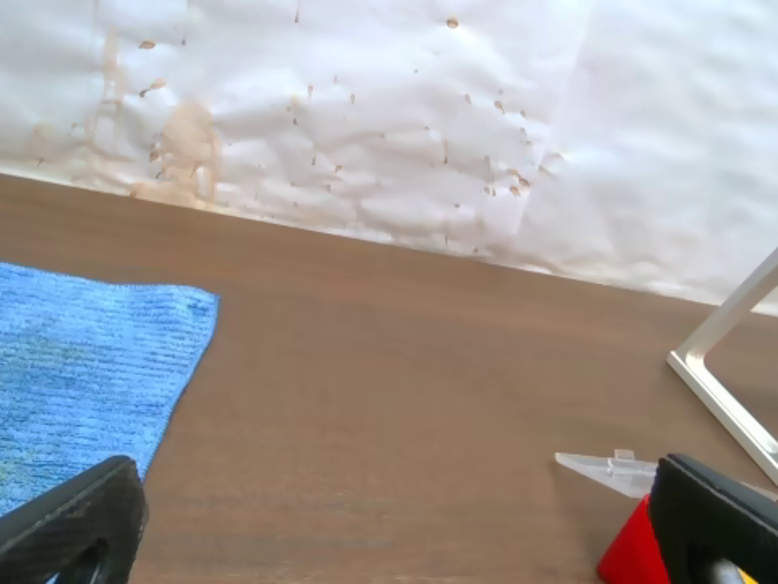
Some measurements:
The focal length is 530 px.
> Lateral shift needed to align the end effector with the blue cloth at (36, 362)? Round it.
left: 0.23 m
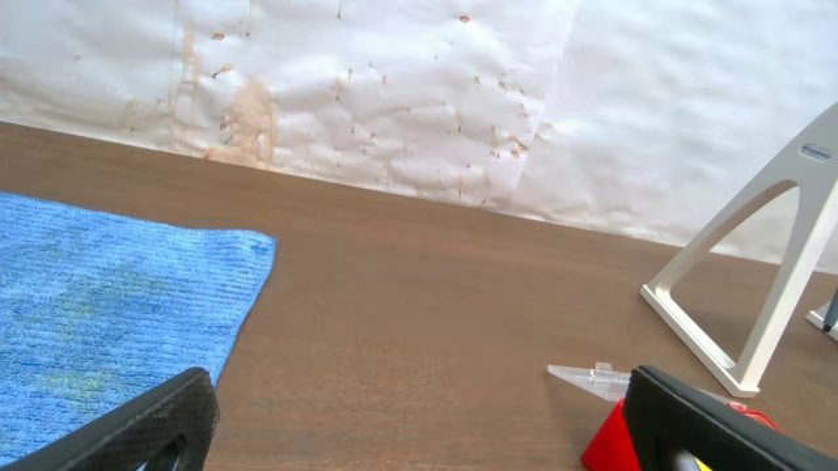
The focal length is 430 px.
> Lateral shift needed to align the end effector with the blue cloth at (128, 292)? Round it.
left: 0.23 m
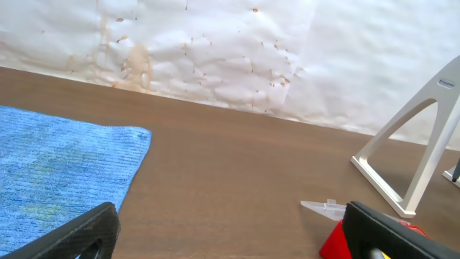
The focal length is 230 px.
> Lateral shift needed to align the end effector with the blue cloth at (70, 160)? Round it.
left: 0.23 m
